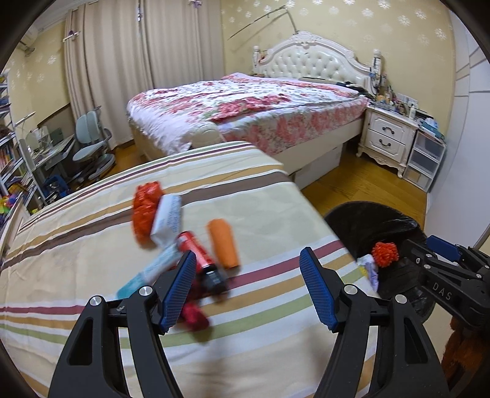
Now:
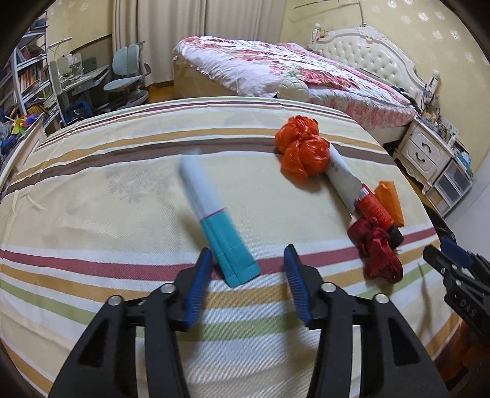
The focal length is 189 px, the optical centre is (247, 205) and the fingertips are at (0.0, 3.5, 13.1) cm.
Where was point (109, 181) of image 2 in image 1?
[55, 259]
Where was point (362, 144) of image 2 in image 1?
[243, 173]
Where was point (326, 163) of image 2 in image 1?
[150, 223]
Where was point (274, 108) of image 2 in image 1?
[161, 168]
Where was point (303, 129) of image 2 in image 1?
[139, 198]
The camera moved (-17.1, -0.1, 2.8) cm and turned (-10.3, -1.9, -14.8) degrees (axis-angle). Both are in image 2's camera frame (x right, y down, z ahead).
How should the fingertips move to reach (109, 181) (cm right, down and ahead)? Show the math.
Same point in image 1: (55, 259)
Lens distortion: too large to triangulate
Depth: about 15.9 cm
Right of the camera: about -14.6 cm
Down from the camera: about -2.6 cm
Offset = (right, down, depth) - fingertips = (-14.6, -2.6, 15.9) - (0.0, 3.5, 13.1) = (-14.6, -6.1, 2.8) cm
Is that point where the fingertips would close? no
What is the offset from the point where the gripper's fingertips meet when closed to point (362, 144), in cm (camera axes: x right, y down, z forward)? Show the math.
Same point in image 1: (243, 173)
Lens distortion: too large to triangulate
Depth: about 25.8 cm
Right of the camera: about 19.0 cm
Down from the camera: about -10.2 cm
Offset = (right, down, depth) - fingertips = (19.0, -10.2, 25.8) - (0.0, 3.5, 13.1) = (19.0, -13.7, 12.7) cm
Is that point where the fingertips would close? no
